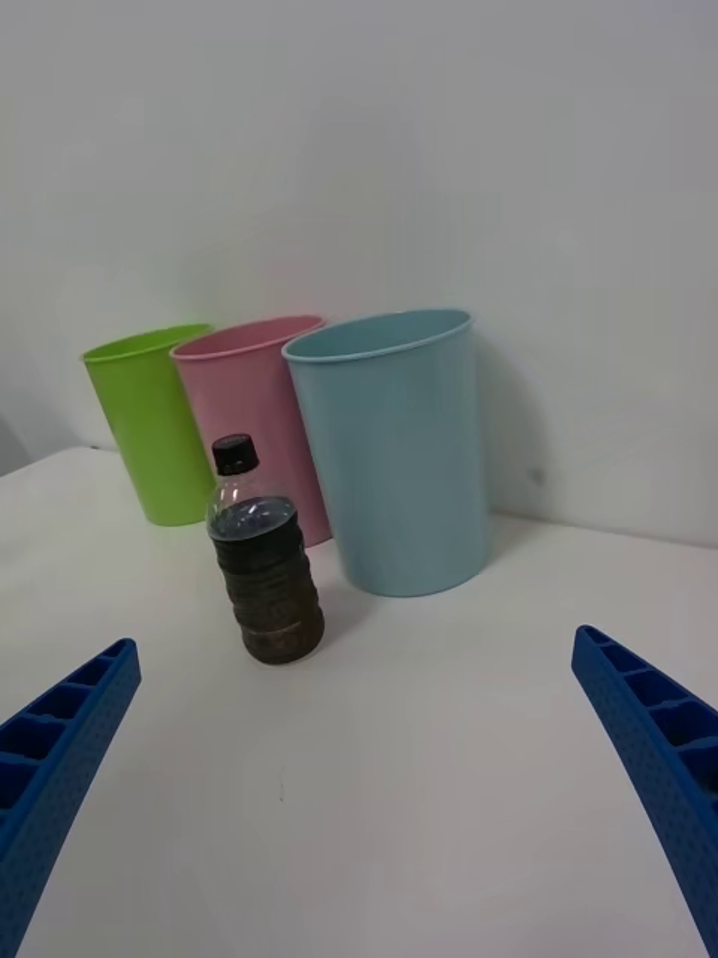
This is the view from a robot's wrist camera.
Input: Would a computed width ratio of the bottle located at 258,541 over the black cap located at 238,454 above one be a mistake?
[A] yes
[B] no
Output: B
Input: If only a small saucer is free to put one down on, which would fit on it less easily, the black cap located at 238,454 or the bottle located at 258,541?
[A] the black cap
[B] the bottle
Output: B
